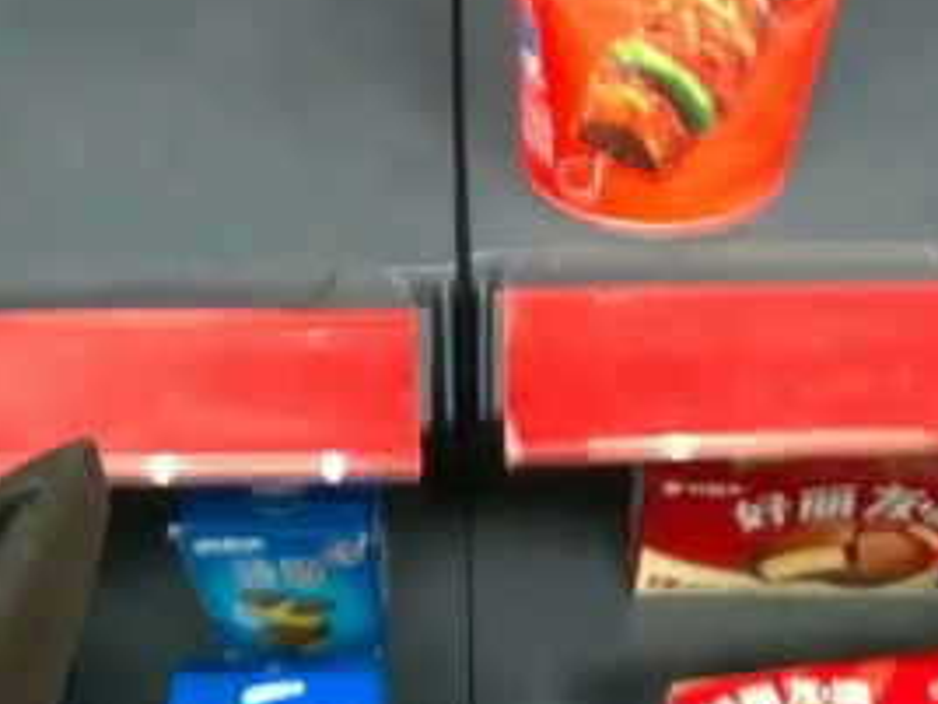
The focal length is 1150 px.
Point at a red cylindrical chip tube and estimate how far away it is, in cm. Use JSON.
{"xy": [680, 47], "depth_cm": 23.8}
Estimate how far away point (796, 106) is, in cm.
26.2
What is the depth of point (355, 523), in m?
0.567
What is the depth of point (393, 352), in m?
0.270
